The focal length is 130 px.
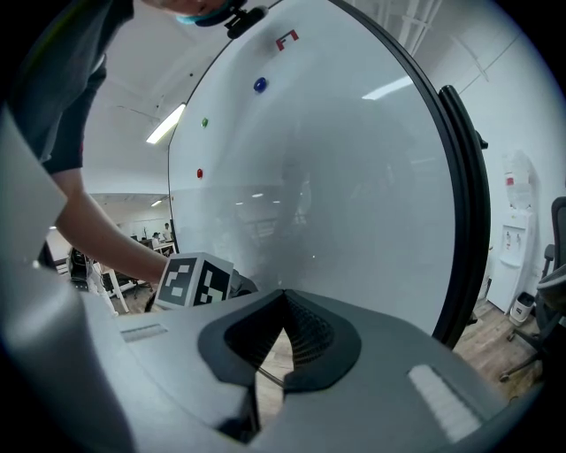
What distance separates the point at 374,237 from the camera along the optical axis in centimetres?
12.9

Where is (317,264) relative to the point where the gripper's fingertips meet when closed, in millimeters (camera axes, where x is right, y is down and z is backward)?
(53, 3, -68)

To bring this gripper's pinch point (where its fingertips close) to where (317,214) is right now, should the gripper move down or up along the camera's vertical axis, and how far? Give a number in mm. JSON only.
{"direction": "up", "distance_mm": 64}

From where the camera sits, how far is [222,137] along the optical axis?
0.272 metres

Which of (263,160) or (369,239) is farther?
(263,160)

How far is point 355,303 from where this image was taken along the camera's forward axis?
147 mm

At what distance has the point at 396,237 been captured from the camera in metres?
0.115

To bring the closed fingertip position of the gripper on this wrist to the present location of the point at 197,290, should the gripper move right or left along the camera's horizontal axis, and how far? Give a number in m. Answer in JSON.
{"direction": "left", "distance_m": 0.082}

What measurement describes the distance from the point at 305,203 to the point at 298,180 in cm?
3.3

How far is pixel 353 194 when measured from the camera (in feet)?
0.450

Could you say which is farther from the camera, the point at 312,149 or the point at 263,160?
the point at 263,160

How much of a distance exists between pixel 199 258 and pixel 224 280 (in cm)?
4.2

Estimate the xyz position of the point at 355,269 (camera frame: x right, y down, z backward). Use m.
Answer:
(0.085, 0.056, -0.145)

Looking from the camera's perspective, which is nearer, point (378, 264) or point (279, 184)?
point (378, 264)

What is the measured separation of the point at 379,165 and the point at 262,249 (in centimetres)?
21.5

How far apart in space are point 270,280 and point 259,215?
0.123 m

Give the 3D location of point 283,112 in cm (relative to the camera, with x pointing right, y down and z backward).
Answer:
(-0.1, -16.7, -16.9)

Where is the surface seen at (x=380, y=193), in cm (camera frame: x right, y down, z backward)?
(10.0, -3.1, -12.0)

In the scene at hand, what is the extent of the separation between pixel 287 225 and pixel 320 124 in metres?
0.144

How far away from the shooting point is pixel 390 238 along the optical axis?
0.391 feet

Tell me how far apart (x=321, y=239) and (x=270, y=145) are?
0.531 ft

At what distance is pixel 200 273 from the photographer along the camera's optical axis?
0.409ft

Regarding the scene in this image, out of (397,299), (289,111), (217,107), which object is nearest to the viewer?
(397,299)

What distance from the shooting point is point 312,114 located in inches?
5.73

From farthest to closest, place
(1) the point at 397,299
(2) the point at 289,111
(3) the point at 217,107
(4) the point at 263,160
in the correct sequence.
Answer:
(3) the point at 217,107, (4) the point at 263,160, (2) the point at 289,111, (1) the point at 397,299

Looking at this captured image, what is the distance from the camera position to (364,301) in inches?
5.53

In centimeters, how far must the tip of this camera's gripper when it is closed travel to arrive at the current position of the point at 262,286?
17.0
